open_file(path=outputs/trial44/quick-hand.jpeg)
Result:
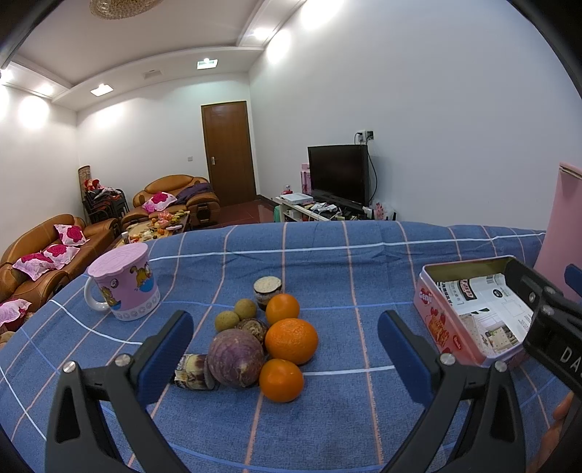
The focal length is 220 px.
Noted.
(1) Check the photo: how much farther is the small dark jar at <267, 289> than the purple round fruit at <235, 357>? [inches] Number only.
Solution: 4.1
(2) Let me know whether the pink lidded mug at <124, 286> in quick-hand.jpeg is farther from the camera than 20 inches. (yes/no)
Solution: no
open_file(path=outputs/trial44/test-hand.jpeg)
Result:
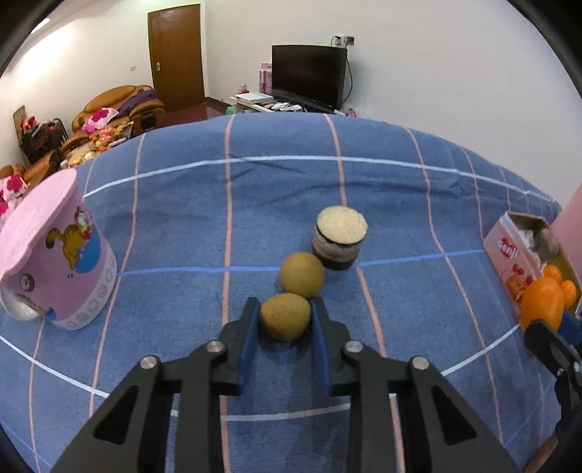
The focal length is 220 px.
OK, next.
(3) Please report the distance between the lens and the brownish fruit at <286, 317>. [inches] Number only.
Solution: 4.1
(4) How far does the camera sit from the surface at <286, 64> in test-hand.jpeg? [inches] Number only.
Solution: 50.8
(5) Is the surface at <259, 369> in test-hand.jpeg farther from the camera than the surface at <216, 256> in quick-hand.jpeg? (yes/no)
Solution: no
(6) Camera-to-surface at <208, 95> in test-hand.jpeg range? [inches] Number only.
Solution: 125.5
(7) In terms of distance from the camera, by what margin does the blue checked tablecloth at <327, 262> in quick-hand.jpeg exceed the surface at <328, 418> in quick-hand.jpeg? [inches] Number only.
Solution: 6.5
